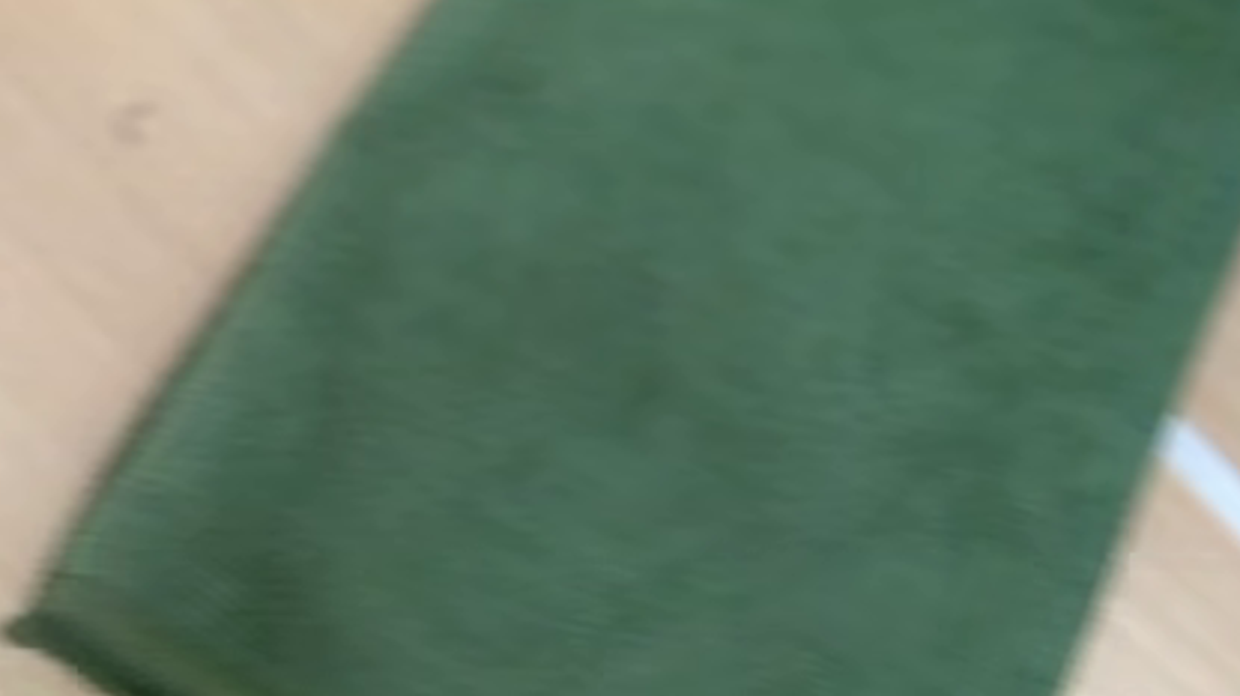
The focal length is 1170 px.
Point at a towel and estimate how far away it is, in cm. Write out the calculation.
Location: (796, 359)
Edge pixels: (360, 104), (1156, 432)
Apparent size = √((1156 − 360)² + (432 − 104)²) = 861 px
True size ≈ 20.0 cm
Distance = focal length × true size ÷ apparent size = 1170 × 20.0 ÷ 861 = 27.2 cm
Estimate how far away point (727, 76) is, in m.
0.260
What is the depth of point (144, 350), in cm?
22.7
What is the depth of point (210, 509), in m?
0.223
